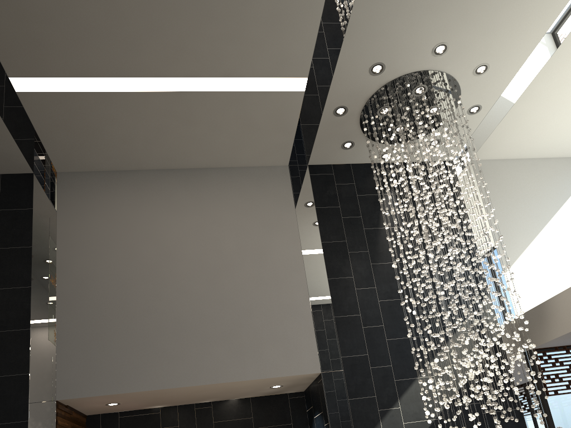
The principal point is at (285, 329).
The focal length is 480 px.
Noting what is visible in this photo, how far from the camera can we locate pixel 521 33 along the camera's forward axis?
211 inches

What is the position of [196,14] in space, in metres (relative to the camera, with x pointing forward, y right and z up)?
(4.64, -0.86, 3.04)

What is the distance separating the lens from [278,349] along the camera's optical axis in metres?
6.20

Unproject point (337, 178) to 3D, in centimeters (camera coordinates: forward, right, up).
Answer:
(714, 77, 225)

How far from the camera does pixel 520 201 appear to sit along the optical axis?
746cm

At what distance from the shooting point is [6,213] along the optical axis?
6.27 m

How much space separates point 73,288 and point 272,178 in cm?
313

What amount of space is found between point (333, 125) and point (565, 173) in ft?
13.5

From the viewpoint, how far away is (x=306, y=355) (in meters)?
6.22

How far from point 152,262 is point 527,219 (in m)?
5.61

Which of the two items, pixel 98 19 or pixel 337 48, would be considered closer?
pixel 98 19

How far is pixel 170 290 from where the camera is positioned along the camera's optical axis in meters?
6.25

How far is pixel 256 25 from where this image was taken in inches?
190

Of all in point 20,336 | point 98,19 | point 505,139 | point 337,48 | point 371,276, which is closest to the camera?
point 98,19

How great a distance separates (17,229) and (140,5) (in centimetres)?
324

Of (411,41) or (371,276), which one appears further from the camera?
(371,276)

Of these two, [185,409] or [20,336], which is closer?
[20,336]

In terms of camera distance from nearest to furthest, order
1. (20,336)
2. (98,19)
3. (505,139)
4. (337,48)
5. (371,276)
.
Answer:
(98,19) < (337,48) < (20,336) < (371,276) < (505,139)

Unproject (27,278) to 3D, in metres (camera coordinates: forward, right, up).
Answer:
(6.04, -3.25, 0.64)

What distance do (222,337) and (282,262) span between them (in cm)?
135

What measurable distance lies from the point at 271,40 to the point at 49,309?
4033mm

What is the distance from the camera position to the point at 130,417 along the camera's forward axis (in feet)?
22.8

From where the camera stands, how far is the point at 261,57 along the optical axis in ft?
17.1
